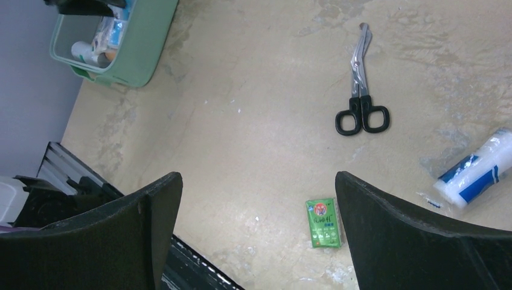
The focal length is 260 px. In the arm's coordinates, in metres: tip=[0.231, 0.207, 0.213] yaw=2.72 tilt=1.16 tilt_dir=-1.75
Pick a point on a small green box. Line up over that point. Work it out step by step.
Small green box: pixel (320, 208)
Where the gripper would land: (339, 191)
Error right in the image: about -0.018 m
Error up in the image: about -0.020 m
Image right, in the arm's axes = (cos(yaw), sin(yaw)) = (cos(2.72), sin(2.72)) = (-0.912, 0.409)
Image up, in the arm's axes = (-sin(yaw), cos(yaw)) = (-0.409, -0.912)
Move = error right * image right + error up * image up = -0.018 * (-0.912, 0.409) + (-0.020) * (-0.409, -0.912) = (0.025, 0.011) m
New position = tip + move = (0.231, 0.207) + (0.025, 0.011) = (0.256, 0.218) m
Length of the move = sqrt(0.025^2 + 0.011^2) = 0.027 m
Lined up before moving (within 0.02 m)? 0.027 >= 0.02, so no
